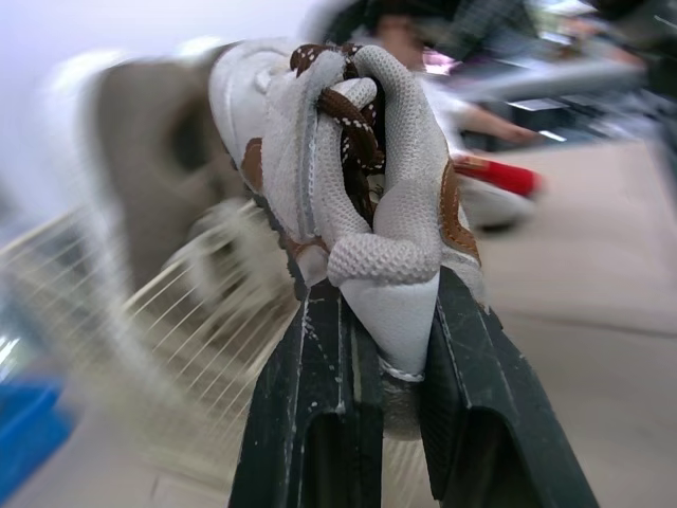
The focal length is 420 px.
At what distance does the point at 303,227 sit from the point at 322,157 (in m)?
0.014

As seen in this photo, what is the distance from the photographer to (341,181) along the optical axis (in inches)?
3.05

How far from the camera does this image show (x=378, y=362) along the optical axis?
6.1cm

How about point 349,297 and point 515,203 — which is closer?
point 349,297

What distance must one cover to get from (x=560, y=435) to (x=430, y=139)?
56 mm

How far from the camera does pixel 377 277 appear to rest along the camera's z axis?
0.062m

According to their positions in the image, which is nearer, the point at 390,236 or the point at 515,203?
the point at 390,236

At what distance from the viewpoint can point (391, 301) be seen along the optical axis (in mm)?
63

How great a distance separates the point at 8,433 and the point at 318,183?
0.398m

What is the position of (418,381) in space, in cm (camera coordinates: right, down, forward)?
(1.2, 2.0, 6.7)

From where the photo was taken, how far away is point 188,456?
329 mm

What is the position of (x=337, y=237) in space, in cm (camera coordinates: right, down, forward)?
(-0.1, -0.3, 7.3)

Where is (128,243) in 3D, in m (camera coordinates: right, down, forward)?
(-0.131, -0.007, 0.255)

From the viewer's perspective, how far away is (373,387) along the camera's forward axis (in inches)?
2.30

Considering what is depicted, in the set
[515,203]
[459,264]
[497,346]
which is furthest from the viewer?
[515,203]

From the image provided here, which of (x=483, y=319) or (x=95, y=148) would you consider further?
(x=95, y=148)

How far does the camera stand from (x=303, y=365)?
59 millimetres

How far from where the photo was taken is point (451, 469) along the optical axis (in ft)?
0.206

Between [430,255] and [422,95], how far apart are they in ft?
0.129

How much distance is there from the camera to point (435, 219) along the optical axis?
76 millimetres

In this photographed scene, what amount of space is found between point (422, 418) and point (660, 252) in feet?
1.521

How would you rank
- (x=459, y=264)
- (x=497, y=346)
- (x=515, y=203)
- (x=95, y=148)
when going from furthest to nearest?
(x=515, y=203) > (x=95, y=148) > (x=459, y=264) > (x=497, y=346)
